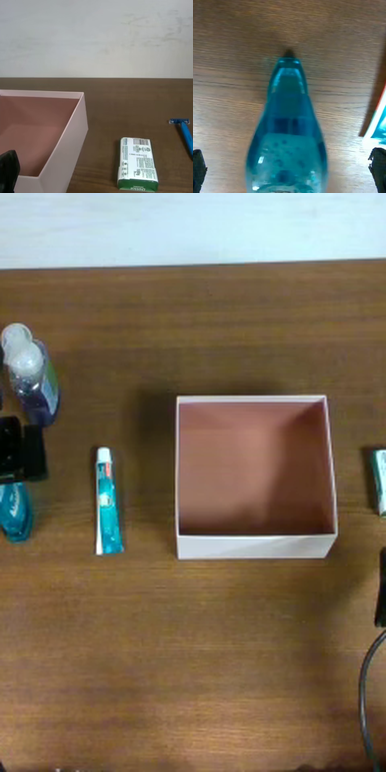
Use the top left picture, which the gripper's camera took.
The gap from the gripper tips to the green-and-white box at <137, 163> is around 190 millimeters.
